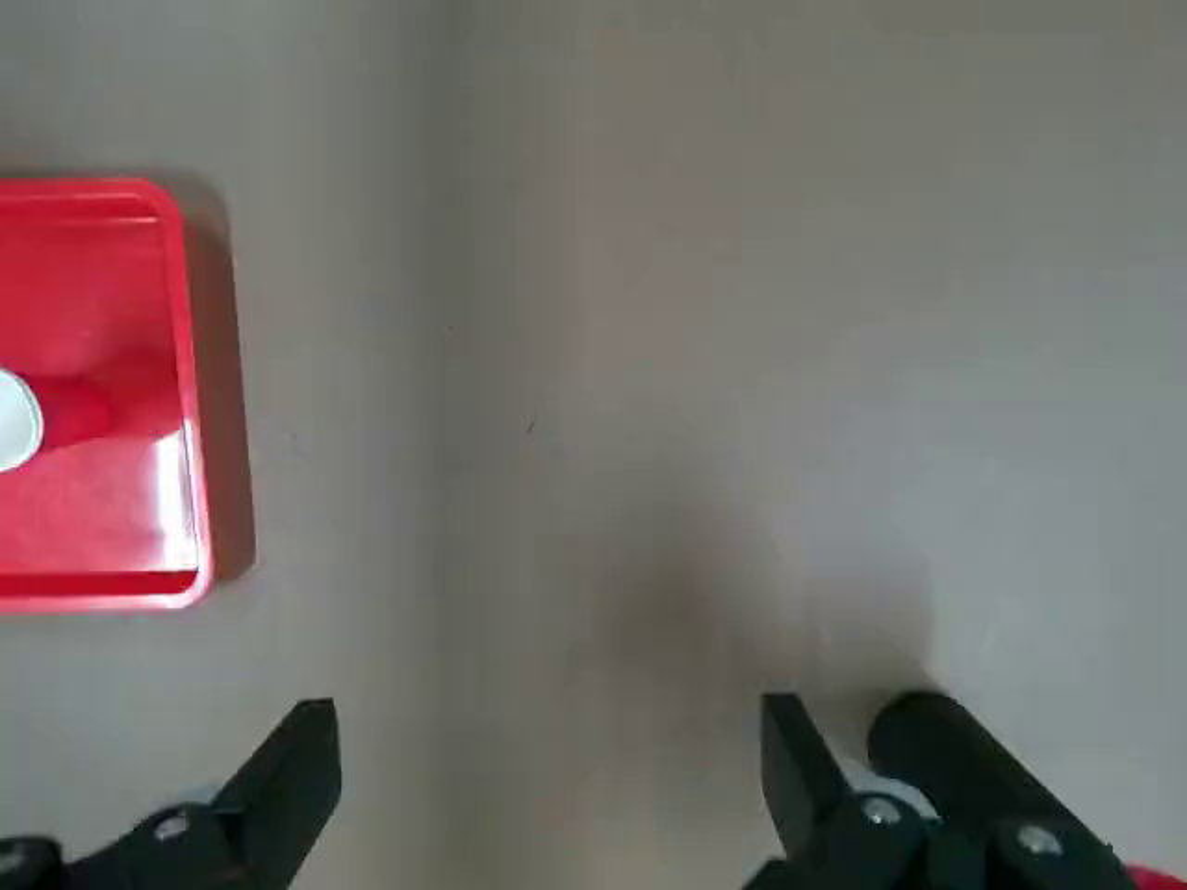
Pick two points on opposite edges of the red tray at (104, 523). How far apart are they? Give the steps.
Actual span ≈ 33.2 cm
Opposite edges: (106, 180), (106, 609)
Apparent span = 609 − 180 = 429 px
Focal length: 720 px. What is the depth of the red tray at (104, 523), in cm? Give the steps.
Distance = focal length × actual span / apparent span = 720 × 33.2 / 429 = 55.7 cm
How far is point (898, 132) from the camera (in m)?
0.542
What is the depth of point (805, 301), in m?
0.560
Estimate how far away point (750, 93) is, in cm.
54.0
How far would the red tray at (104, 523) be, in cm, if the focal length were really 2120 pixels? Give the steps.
Distance = focal length × actual span / apparent span = 2120 × 33.2 / 429 = 164.1 cm
